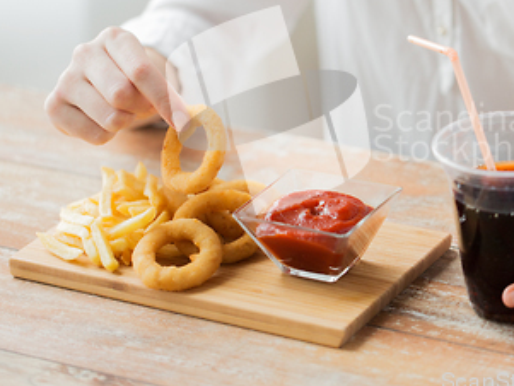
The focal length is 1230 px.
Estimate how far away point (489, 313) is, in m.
0.72
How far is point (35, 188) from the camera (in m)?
0.91
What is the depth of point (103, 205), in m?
0.82
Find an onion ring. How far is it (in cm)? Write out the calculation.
Pixel: (185, 272)
Opposite edges: (134, 267), (221, 245)
Span in the image = √((221 - 134)² + (267 - 245)²) = 90 px
Real span ≈ 5.6 cm
Depth = focal length × real span / span in the image = 1230 × 5.6 / 90 = 76.5 cm
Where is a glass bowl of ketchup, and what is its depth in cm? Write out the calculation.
Pixel: (316, 222)
Opposite edges: (245, 229), (388, 212)
Span in the image = √((388 - 245)² + (229 - 212)²) = 144 px
Real span ≈ 8.8 cm
Depth = focal length × real span / span in the image = 1230 × 8.8 / 144 = 75.2 cm
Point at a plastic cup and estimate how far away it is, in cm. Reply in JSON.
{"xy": [509, 195], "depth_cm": 68.5}
